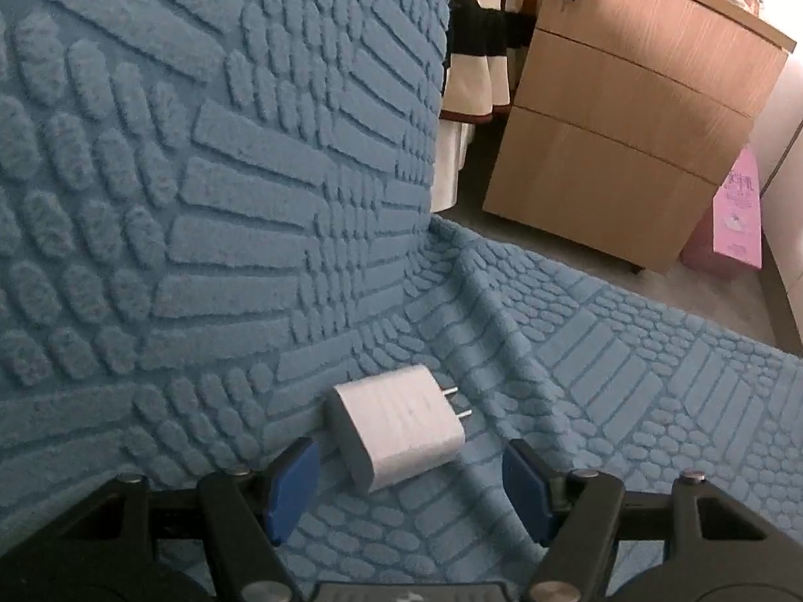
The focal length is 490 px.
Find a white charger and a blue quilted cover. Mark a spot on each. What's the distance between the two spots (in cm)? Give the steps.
White charger: pixel (396, 427), depth ≈ 18.4 cm
Blue quilted cover: pixel (164, 145), depth ≈ 7.8 cm
Gap across the image ≈ 8.2 cm
Depth gap = 18.4 - 7.8 = 10.6 cm
Total distance = √(gap across the image² + depth gap²) = √(8.2² + 10.6²) = 13.4 cm
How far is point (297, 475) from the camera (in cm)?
11.4
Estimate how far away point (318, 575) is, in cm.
16.1
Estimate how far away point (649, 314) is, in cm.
28.2
